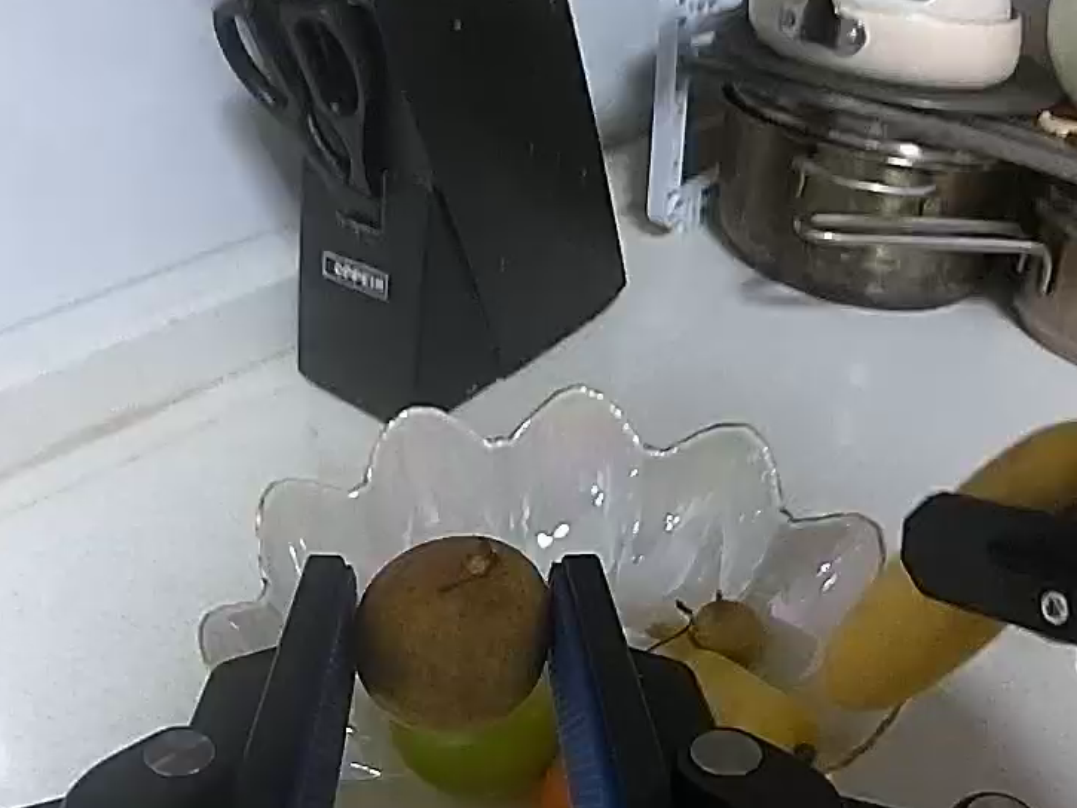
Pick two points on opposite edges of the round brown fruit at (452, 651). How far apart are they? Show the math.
Physical size ~ 2.5 cm
Edges: (452, 538), (452, 730)
Size in pixels = 730 - 538 = 192 px
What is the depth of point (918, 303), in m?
0.496
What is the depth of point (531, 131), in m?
0.393
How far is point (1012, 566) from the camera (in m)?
0.116
